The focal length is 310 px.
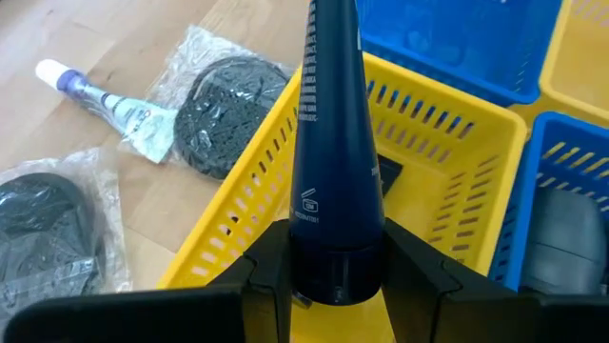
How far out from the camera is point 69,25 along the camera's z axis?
24.2cm

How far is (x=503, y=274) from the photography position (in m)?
0.12

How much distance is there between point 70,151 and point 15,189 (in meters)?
0.04

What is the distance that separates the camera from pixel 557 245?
0.456 ft

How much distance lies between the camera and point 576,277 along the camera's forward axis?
0.14 m

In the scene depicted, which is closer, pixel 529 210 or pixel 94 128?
pixel 529 210

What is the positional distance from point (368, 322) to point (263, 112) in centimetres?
13.9

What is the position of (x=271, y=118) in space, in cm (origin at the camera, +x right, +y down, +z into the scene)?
(-1.7, -2.6, 14.7)

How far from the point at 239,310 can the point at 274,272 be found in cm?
3.1

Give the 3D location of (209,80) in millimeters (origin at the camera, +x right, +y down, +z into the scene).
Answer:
(-68, -65, 214)

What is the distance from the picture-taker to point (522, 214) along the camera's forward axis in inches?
5.05

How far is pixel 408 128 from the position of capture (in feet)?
0.59

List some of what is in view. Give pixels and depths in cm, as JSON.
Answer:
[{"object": "dark blue tube", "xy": [328, 143], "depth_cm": 7.7}, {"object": "small white tube", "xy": [105, 95], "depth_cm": 19.0}]

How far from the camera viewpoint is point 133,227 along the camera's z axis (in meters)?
0.18

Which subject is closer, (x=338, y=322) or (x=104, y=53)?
(x=338, y=322)

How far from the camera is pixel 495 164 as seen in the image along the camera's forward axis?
0.15m

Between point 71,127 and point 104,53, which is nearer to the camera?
point 71,127

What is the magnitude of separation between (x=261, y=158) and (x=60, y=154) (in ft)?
0.49
